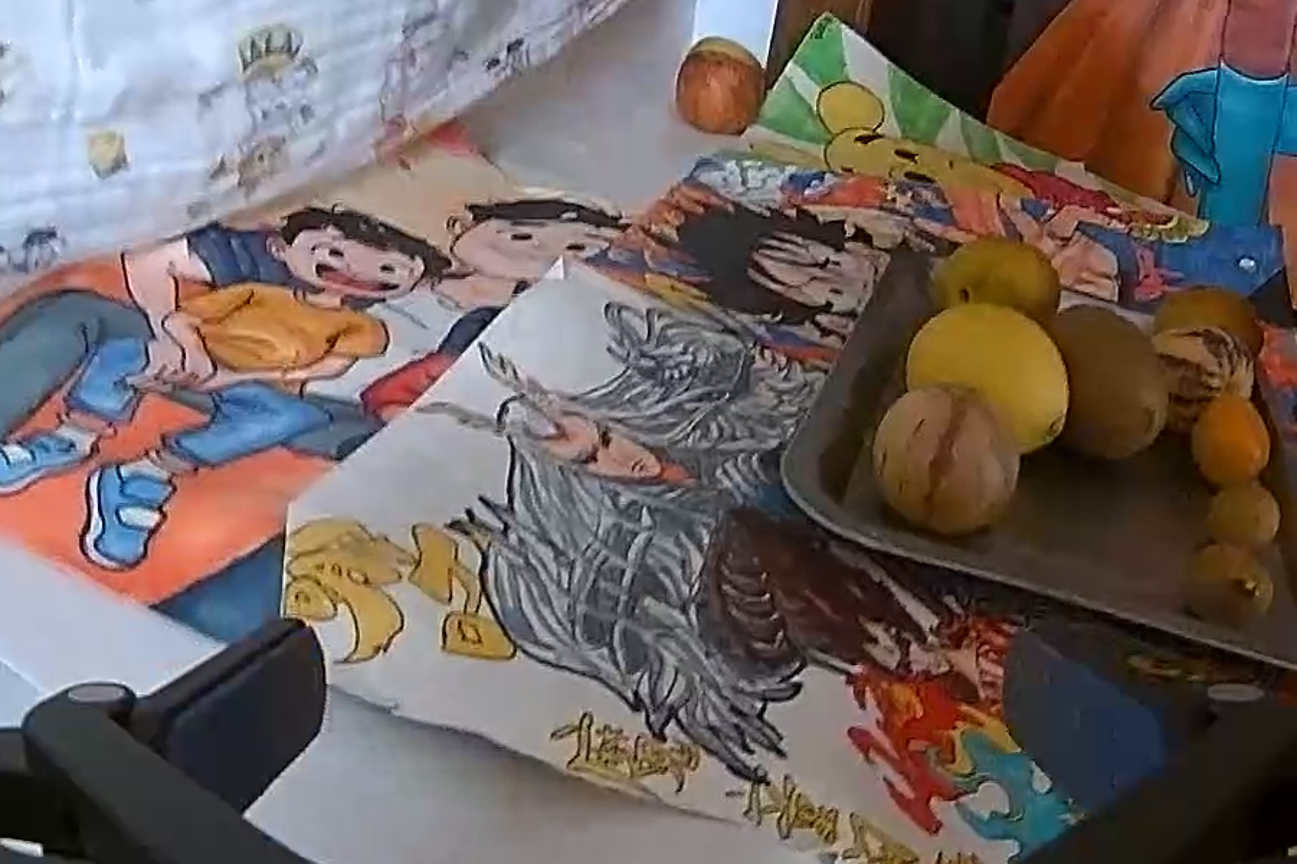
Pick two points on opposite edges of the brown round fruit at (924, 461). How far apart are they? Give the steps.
True size ≈ 4.6 cm
Edges: (873, 461), (1018, 461)
Size in pixels = 1018 - 873 = 145 px
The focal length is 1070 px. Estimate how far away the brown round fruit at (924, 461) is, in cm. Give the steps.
Distance from the camera = focal length * true size / size in pixels = 1070 * 4.6 / 145 = 33.9 cm
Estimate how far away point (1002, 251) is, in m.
0.448
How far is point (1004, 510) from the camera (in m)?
0.343
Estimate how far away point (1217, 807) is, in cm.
6.9
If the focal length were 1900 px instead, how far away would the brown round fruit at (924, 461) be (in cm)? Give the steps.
Distance from the camera = focal length * true size / size in pixels = 1900 * 4.6 / 145 = 60.3 cm
